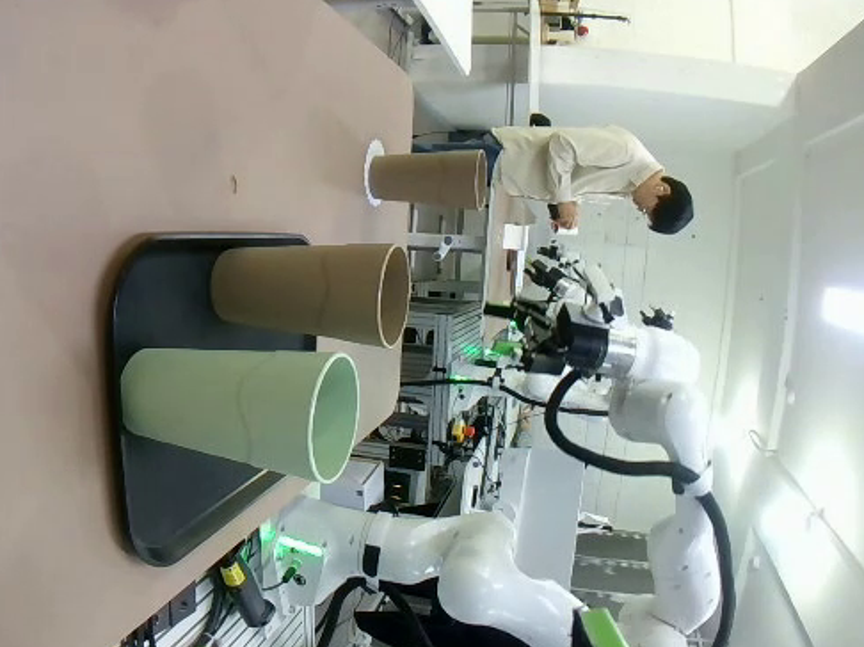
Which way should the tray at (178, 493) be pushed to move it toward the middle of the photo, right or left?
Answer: right
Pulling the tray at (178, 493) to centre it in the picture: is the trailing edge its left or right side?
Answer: left
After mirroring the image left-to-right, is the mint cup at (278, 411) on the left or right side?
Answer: right
